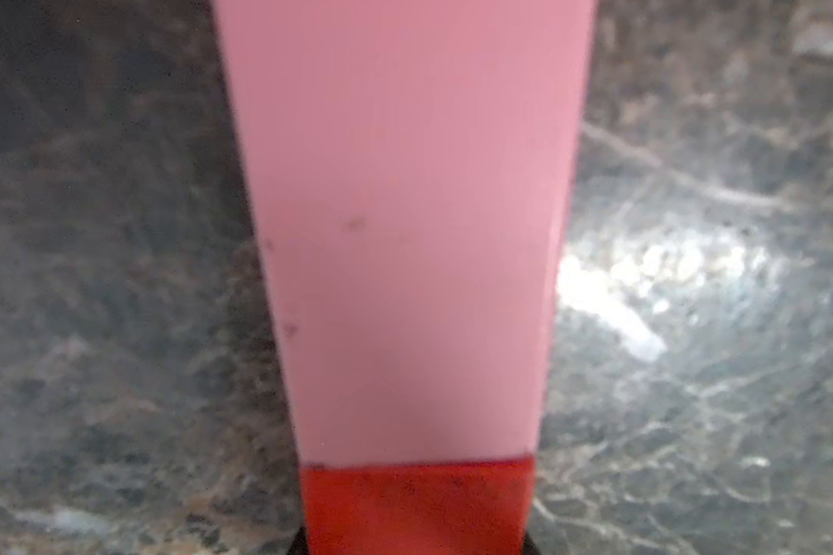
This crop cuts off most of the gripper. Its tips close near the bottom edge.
To center the red foot block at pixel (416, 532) on the gripper's axis, what sideways and vertical motion is required? Right by 0.1cm and up by 2.6cm
